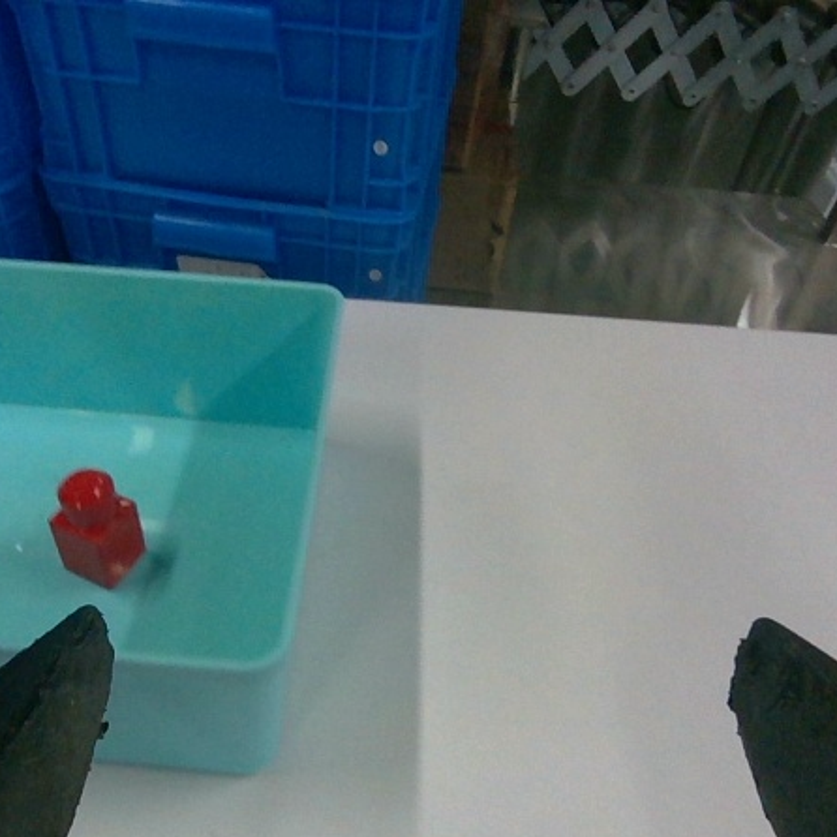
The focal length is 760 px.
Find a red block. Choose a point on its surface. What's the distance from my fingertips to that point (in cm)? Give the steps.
Where the fingertips would meet: pixel (414, 640), depth ≈ 10.1 cm
Red block: pixel (98, 526), depth ≈ 35.6 cm
Forward = object depth − fingertip depth = 35.6 − 10.1 = 25.5 cm
Right of the fingertips ≈ -12.6 cm
Down from the fingertips ≈ 0.4 cm
Distance = √(forward² + right² + down²) = √(25.5² + (-12.6)² + 0.4²) = 28.4 cm
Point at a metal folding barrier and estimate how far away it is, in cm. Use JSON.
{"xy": [714, 59], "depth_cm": 131.2}
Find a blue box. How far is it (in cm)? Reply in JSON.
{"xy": [303, 393], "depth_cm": 45.1}
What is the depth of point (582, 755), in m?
0.33
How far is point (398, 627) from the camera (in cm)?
37.6
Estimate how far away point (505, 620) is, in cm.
38.4
